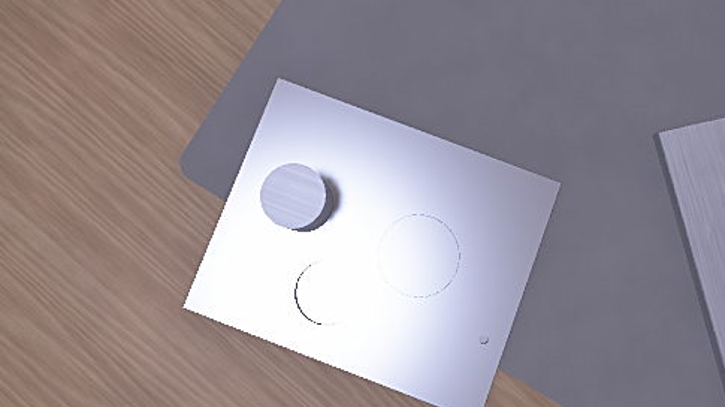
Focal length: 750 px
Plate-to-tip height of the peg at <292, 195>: 0.04 m
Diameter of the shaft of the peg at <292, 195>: 0.03 m
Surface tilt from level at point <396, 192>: 0°
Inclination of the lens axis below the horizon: 85°
